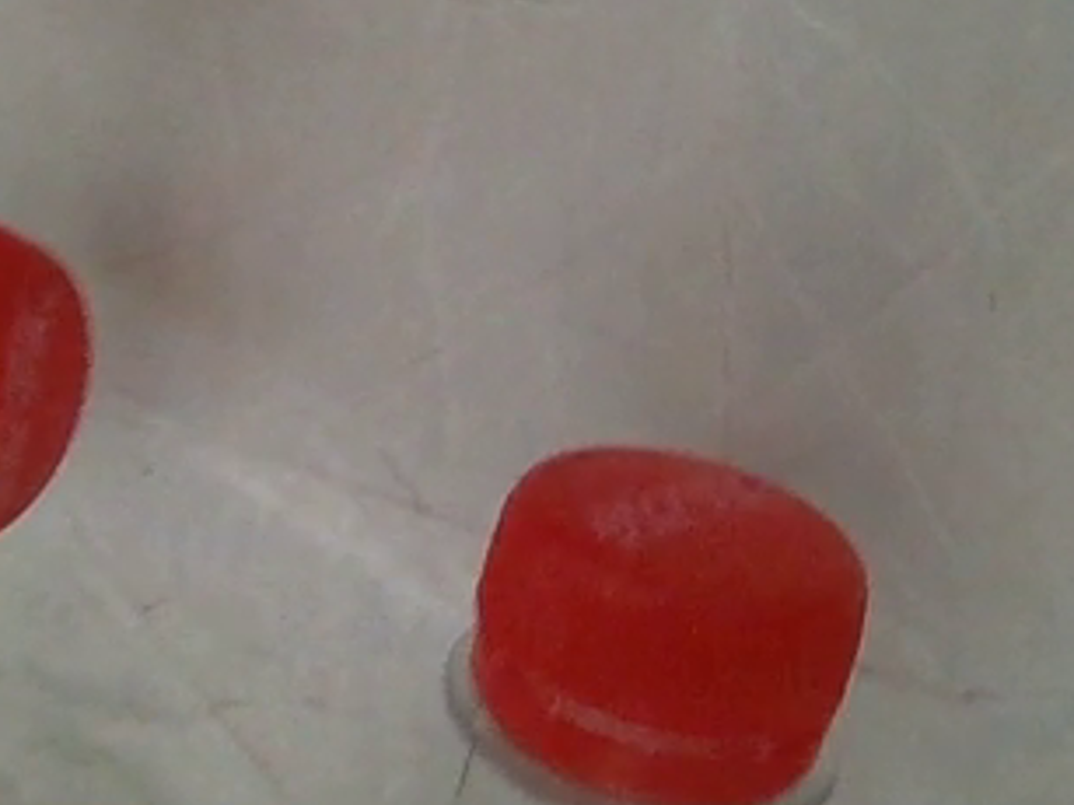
Can you estimate how wide the red bottle cap at <669, 607> actually is?
Answer:
29 millimeters
What's the z-distance of the red bottle cap at <669, 607> from the camera?
Answer:
99 millimeters
